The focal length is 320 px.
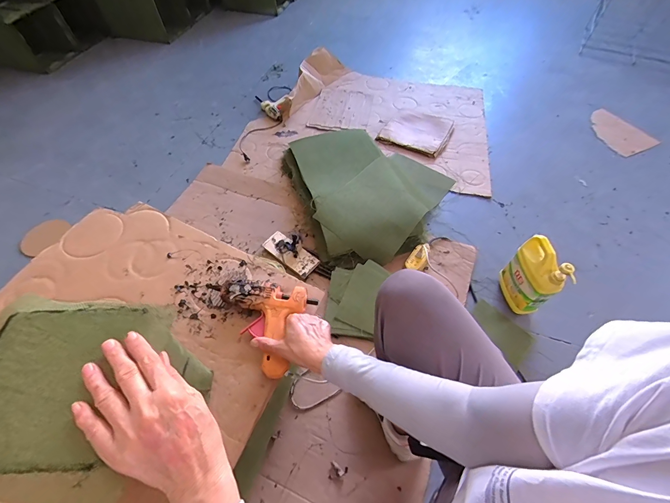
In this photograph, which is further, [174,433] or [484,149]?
[484,149]

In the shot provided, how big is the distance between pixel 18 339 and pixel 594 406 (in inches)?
20.02

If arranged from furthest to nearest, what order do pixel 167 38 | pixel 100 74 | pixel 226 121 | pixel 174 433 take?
pixel 167 38, pixel 100 74, pixel 226 121, pixel 174 433

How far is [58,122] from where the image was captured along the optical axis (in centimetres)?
148.6

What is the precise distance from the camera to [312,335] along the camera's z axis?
0.50m

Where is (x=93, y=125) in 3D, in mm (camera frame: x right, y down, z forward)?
(-1124, -589, 1482)

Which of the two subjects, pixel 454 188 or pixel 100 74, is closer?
pixel 454 188

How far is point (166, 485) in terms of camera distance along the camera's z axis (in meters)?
0.27

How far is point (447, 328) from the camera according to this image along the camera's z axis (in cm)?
45.1

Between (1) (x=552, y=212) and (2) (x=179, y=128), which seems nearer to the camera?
(1) (x=552, y=212)

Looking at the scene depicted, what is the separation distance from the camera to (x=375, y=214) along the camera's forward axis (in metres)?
1.07

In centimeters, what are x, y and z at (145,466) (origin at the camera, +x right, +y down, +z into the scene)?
(-15.8, 17.9, 26.6)

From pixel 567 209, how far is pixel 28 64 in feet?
9.14

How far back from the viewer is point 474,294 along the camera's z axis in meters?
0.99

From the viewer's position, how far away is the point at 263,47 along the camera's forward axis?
1864mm

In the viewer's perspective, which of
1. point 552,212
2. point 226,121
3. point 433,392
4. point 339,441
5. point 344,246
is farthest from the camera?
point 226,121

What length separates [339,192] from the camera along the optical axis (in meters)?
1.09

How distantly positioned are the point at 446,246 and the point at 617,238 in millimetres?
592

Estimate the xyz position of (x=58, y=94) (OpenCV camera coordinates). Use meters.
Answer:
(-1.434, -0.818, 1.653)

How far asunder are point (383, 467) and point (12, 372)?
71.6 centimetres

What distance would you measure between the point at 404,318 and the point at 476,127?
1.32 metres

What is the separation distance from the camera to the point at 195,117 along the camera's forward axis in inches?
59.55

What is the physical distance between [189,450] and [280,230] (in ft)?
2.95
